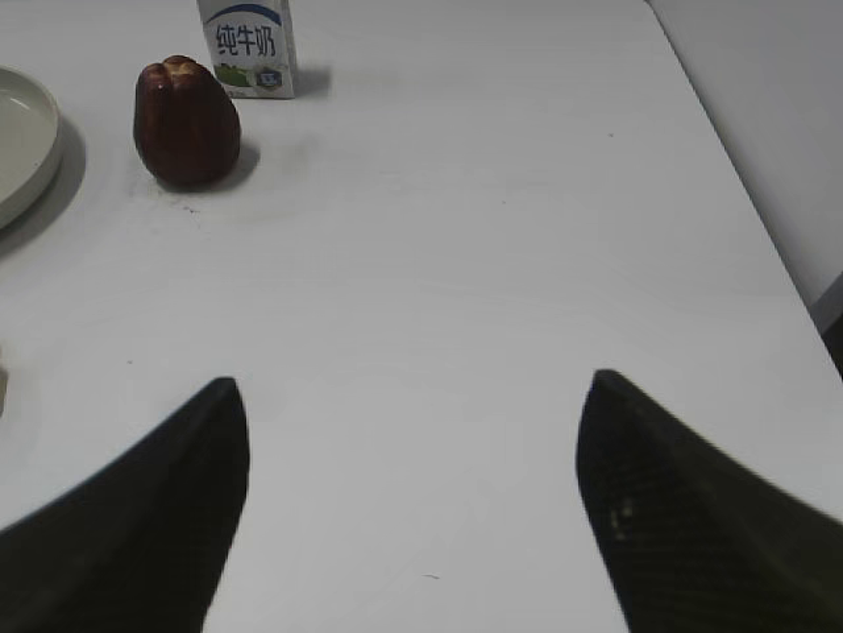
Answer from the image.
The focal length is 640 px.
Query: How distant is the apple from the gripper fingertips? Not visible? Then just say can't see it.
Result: about 374 mm
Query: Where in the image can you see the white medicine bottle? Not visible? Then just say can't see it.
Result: can't see it
